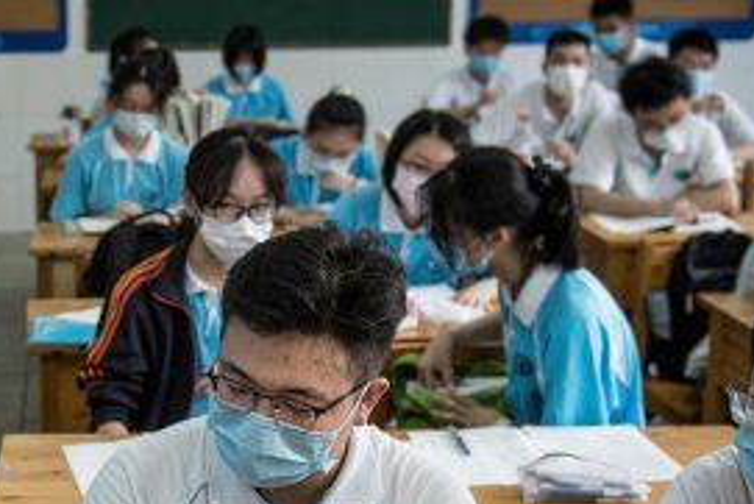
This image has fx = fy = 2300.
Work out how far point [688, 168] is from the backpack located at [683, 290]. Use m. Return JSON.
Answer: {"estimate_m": 1.058}
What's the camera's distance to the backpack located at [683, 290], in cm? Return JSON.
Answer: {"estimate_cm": 437.2}
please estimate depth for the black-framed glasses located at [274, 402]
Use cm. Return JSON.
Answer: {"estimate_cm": 214.8}
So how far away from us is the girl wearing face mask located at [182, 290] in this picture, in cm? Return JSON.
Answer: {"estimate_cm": 316.5}
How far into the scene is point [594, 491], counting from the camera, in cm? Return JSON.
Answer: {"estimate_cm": 273.3}
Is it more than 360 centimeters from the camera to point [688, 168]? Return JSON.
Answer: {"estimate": true}
